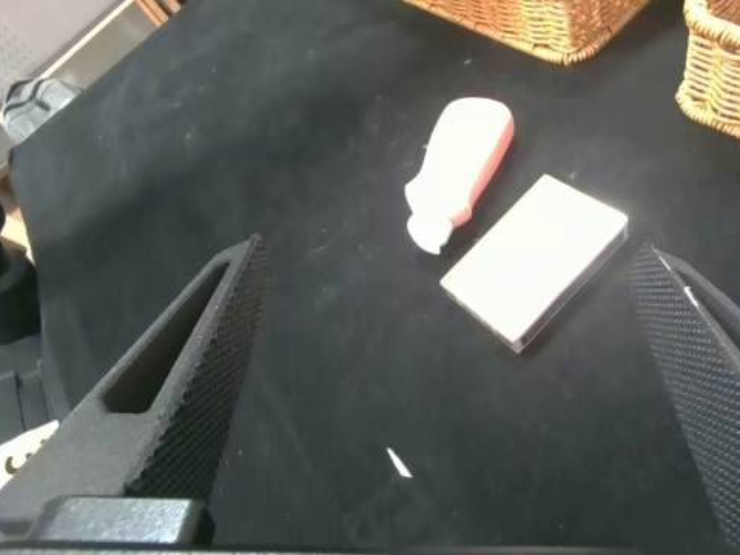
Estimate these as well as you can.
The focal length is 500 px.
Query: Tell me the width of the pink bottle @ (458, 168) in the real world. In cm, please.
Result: 4.8 cm.
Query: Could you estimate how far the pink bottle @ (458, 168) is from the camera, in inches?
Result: 12.9 in.
